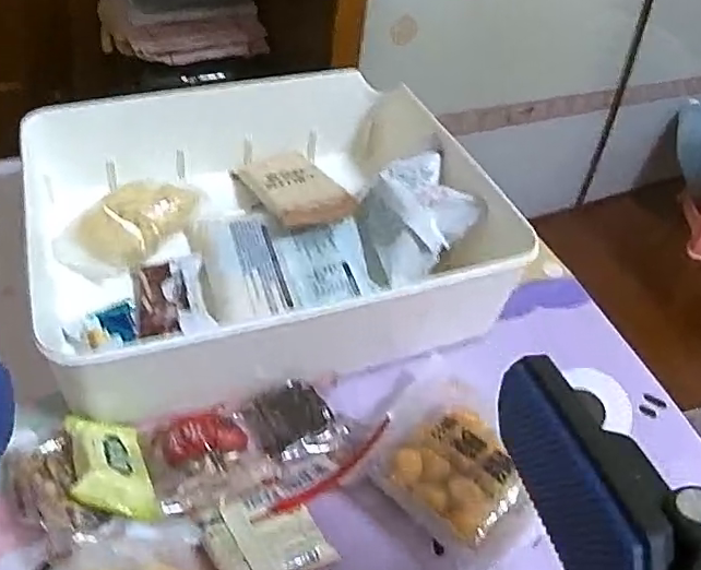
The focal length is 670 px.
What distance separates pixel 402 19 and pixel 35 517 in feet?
3.183

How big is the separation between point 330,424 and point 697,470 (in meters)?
0.263

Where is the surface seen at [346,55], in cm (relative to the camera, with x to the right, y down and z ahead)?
(-0.1, -36.8, 103.9)

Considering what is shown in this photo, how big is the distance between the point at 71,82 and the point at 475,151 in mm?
982

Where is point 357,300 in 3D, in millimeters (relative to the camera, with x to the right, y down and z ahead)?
(4, 9, 375)

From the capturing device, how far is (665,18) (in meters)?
1.368

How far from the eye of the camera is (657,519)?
0.253ft

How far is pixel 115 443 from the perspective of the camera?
1.164ft

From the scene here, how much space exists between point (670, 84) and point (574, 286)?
1312mm

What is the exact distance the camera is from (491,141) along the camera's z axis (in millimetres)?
1378

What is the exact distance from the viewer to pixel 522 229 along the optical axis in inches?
17.31

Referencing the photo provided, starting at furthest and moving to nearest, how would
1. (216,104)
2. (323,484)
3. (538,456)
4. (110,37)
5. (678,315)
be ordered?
(678,315) > (110,37) > (216,104) > (323,484) > (538,456)

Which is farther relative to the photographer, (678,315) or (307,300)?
(678,315)

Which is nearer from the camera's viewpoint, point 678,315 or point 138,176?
point 138,176

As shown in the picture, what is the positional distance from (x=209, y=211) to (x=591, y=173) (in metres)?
1.355

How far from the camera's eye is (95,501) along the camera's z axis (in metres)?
0.316

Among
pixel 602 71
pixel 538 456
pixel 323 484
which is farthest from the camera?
pixel 602 71

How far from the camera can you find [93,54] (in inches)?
56.82

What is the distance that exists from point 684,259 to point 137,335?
1.620m

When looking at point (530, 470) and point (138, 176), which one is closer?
point (530, 470)

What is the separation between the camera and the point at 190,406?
0.393 m

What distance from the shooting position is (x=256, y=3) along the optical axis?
1231 millimetres

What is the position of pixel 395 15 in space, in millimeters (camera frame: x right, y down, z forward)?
(84, -440, 1049)
